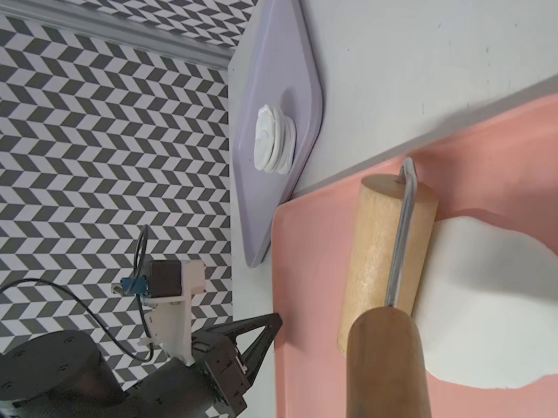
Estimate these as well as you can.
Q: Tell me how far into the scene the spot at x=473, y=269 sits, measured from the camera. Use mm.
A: roughly 145 mm
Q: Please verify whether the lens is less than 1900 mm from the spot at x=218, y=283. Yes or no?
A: yes
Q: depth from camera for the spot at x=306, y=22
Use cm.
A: roughly 36.4 cm
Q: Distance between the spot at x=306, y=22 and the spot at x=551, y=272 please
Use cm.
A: roughly 32.2 cm
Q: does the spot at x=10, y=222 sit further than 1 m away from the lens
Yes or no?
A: no
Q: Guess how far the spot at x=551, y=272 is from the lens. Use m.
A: roughly 0.110 m
